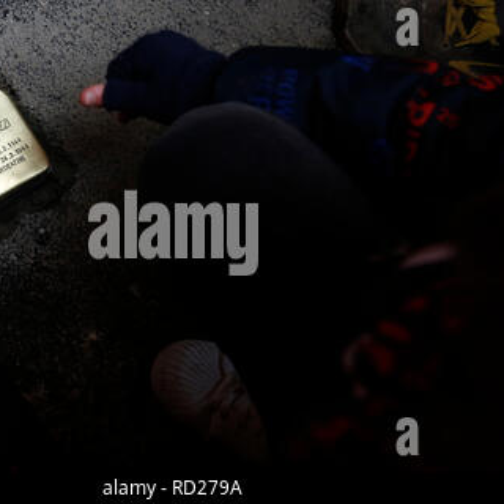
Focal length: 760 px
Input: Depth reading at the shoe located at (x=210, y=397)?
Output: 72.1 cm.
